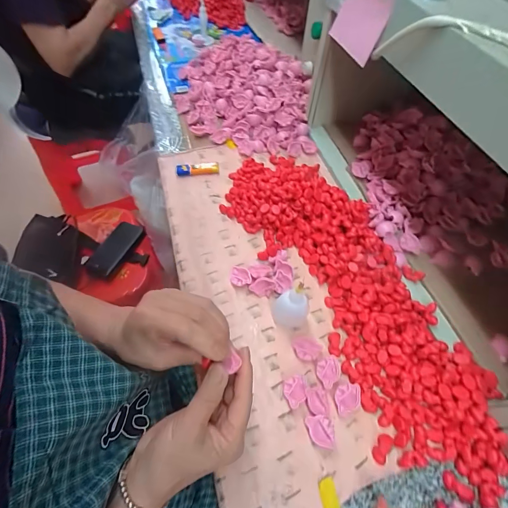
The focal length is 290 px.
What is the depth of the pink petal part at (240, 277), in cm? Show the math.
Edge pixels: (230, 278), (252, 278)
Actual span ≈ 3.2 cm
Apparent span = 252 - 230 = 22 px
Distance = focal length × actual span / apparent span = 290 × 3.2 / 22 = 42.2 cm
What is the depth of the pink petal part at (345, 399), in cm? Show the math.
Edge pixels: (345, 381), (345, 416)
Actual span ≈ 4.1 cm
Apparent span = 416 - 381 = 35 px
Distance = focal length × actual span / apparent span = 290 × 4.1 / 35 = 34.0 cm
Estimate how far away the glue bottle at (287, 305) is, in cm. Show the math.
Edge pixels: (300, 282), (300, 327)
Actual span ≈ 5.7 cm
Apparent span = 327 - 282 = 45 px
Distance = focal length × actual span / apparent span = 290 × 5.7 / 45 = 36.7 cm
